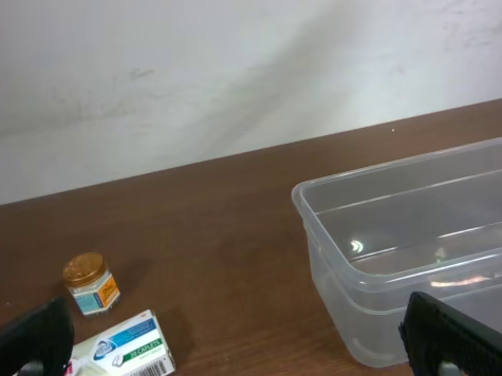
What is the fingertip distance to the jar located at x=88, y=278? 10.4 inches
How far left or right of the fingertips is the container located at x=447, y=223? 8.3 inches to the right
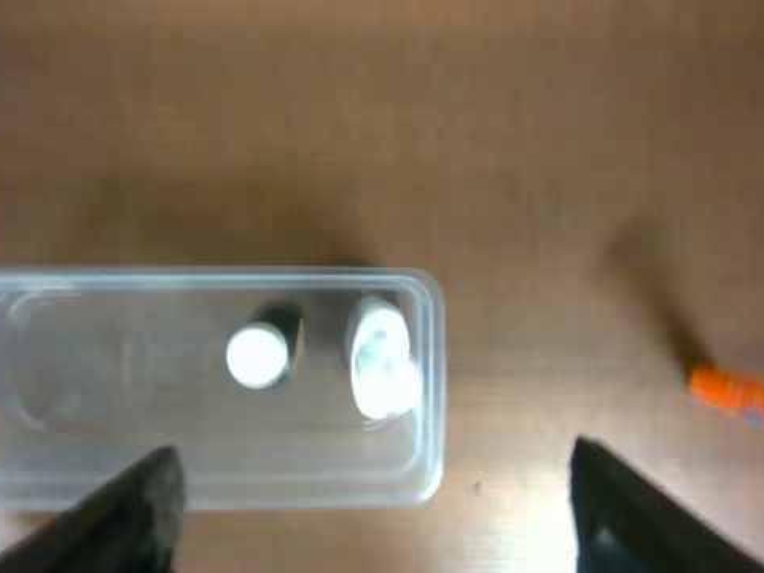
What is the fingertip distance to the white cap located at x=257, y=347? 7.5 inches
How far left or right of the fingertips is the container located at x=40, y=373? 9.6 inches to the left
